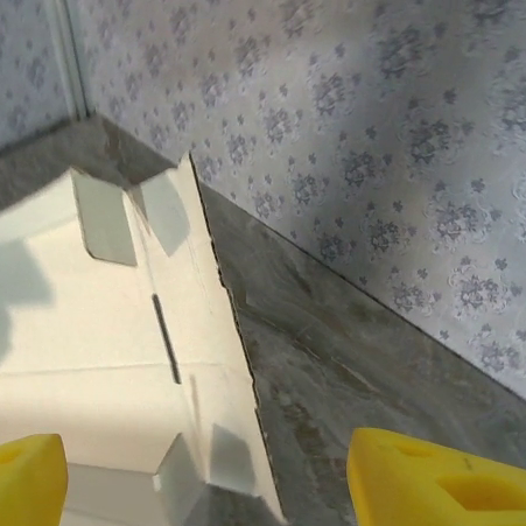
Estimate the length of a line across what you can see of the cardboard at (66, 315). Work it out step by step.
Real size ≈ 14.5 cm
Edge pixels: (39, 192), (114, 525)
Size in pixels = √((114 - 39)² + (525 - 192)²) = 341 px
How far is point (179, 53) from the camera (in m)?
0.613
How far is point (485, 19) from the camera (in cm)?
34.9
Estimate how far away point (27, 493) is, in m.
0.076
